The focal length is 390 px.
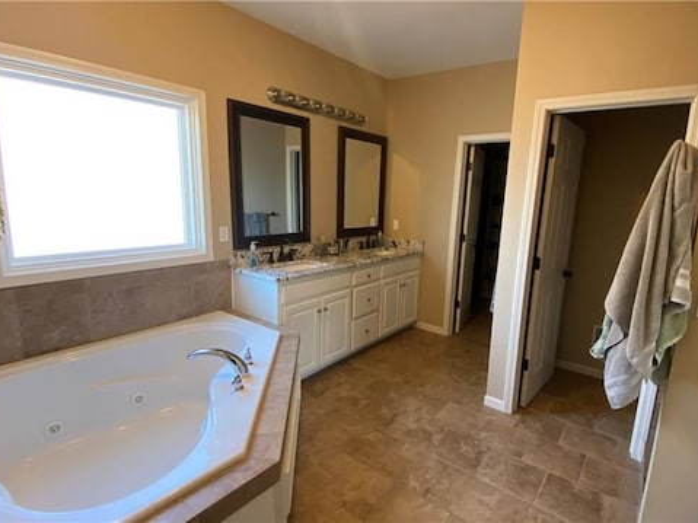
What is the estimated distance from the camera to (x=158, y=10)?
2398mm

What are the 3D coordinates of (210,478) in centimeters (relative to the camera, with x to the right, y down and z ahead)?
(-46, 73, 137)

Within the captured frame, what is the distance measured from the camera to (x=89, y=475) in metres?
1.96

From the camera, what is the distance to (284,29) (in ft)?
9.88

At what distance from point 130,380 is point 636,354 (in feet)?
8.34

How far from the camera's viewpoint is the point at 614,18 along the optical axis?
192cm

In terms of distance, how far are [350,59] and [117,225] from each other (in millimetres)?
2374

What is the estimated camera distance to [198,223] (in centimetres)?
279

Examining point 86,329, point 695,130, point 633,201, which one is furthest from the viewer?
point 633,201

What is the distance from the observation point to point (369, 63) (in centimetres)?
363

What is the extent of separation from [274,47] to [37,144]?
5.48ft

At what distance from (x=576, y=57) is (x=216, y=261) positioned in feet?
8.48

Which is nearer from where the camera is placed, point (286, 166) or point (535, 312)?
point (535, 312)

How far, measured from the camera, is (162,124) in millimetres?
2635

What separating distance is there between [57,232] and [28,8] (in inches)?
42.7

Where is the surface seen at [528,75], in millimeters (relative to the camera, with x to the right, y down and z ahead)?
(1048, -1083, 2208)

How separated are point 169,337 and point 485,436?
6.70 ft

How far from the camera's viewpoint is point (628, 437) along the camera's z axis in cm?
230

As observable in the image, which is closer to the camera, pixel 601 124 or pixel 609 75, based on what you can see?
pixel 609 75

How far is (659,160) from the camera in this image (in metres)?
2.65

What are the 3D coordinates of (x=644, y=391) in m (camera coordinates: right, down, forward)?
(1.66, 0.73, 2.07)

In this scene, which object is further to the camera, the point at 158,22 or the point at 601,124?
the point at 601,124

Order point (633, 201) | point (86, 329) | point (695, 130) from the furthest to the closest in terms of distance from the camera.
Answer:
point (633, 201) > point (86, 329) > point (695, 130)
